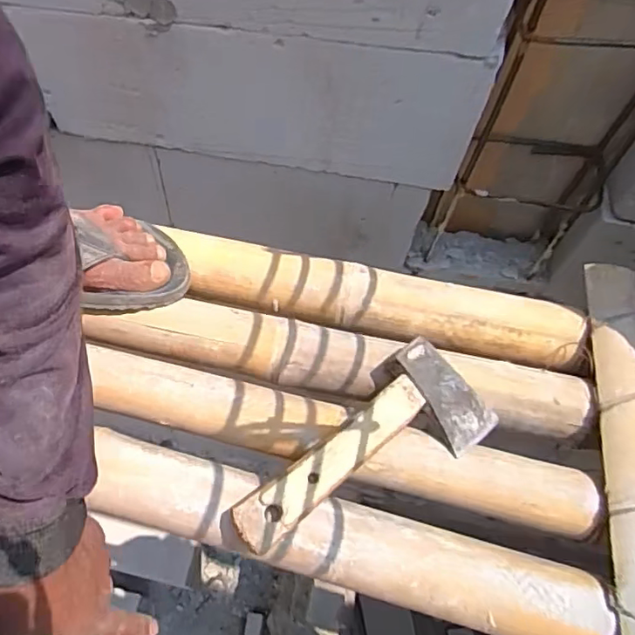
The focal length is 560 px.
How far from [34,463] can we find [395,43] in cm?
56.0

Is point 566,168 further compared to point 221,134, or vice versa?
point 566,168

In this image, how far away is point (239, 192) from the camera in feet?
2.829

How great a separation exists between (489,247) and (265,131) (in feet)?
1.443

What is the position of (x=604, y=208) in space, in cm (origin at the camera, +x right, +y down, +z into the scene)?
(37.6, -14.5, 82.3)

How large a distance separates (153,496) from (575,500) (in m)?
0.338

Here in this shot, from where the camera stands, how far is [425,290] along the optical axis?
1.871 ft

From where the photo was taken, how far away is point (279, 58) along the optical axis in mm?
657

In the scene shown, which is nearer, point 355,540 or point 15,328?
point 15,328

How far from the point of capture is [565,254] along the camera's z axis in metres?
0.882

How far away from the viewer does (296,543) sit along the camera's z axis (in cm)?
43.2

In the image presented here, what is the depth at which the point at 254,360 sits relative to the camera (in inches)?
20.59

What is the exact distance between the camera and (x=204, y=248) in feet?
1.879

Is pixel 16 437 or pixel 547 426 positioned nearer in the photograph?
pixel 16 437

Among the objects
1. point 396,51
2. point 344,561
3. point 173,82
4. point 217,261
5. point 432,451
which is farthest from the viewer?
point 173,82

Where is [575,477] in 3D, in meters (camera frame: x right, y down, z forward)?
(0.207, 0.133, 0.495)

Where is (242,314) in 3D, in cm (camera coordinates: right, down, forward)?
(-7.7, -0.2, 54.3)

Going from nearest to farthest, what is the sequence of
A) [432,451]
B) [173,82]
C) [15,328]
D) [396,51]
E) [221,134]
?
[15,328]
[432,451]
[396,51]
[173,82]
[221,134]

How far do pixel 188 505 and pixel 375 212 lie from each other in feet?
1.819

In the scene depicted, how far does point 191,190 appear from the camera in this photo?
2.835 feet

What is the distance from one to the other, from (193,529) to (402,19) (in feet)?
1.768

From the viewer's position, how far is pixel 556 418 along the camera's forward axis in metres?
0.524

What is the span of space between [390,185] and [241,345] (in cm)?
39.3
